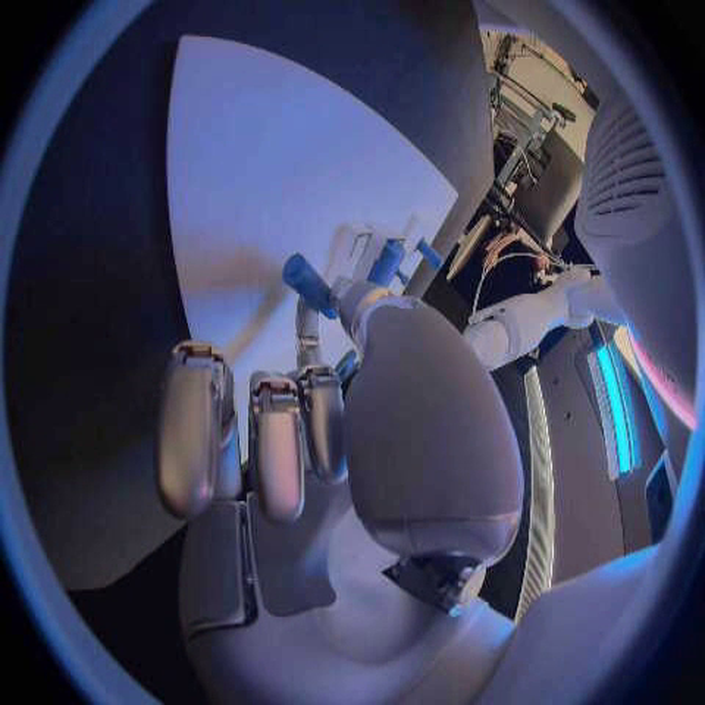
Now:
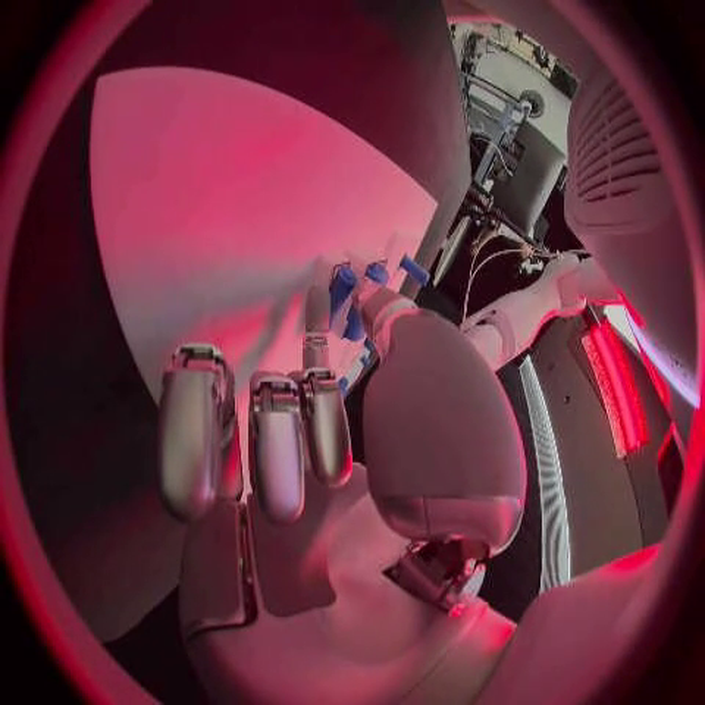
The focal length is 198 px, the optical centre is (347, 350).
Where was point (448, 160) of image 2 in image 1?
[471, 155]
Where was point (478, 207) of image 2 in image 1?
[498, 208]
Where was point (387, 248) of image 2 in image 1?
[406, 228]
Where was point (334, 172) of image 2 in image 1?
[365, 150]
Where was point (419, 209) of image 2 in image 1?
[439, 197]
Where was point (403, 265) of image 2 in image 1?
[419, 248]
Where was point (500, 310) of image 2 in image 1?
[509, 310]
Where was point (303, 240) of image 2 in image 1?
[332, 206]
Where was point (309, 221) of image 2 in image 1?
[339, 190]
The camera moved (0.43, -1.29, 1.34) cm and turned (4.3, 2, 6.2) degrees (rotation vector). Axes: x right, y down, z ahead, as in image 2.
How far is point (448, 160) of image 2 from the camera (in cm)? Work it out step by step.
Same point in image 1: (471, 155)
Lens distortion: too large to triangulate
Depth by eye ≈ 22.3 cm
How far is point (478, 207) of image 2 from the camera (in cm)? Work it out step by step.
Same point in image 1: (498, 208)
Lens distortion: too large to triangulate
Depth by eye ≈ 58.5 cm
